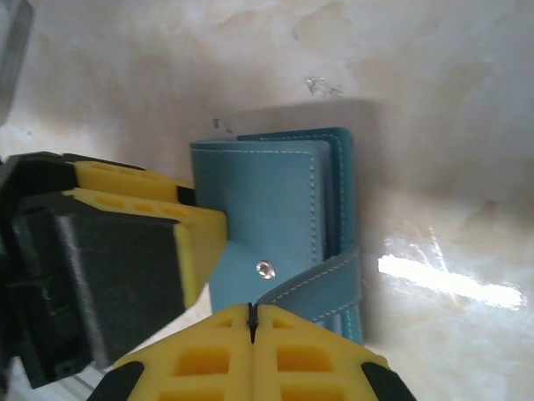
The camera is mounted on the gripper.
What lateral and vertical jog brings the TCP onto the line toward the holder at pixel (270, 207), in cm? right by 0.7 cm, then up by 0.9 cm
